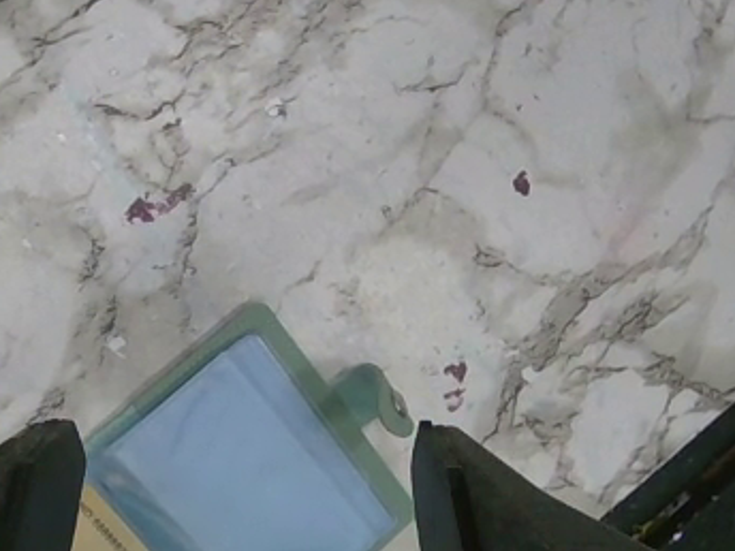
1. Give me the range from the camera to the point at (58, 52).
Looks like 27.3 centimetres.
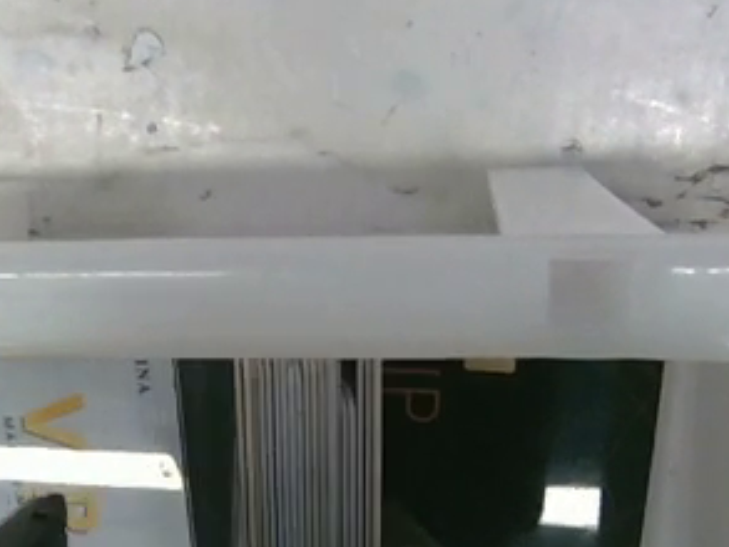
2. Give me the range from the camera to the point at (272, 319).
Looks like 8.8 centimetres.
